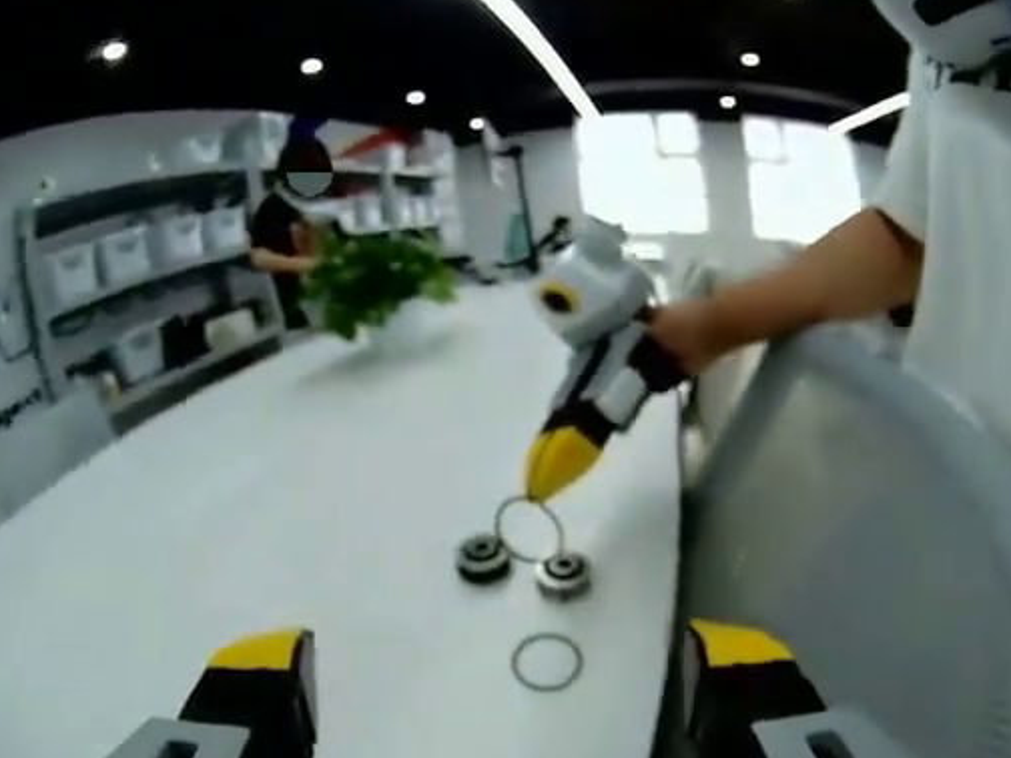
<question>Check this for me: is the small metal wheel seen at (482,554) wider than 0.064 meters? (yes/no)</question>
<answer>no</answer>
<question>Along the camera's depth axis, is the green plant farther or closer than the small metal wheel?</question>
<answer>farther</answer>
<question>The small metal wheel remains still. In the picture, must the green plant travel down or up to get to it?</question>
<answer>down</answer>
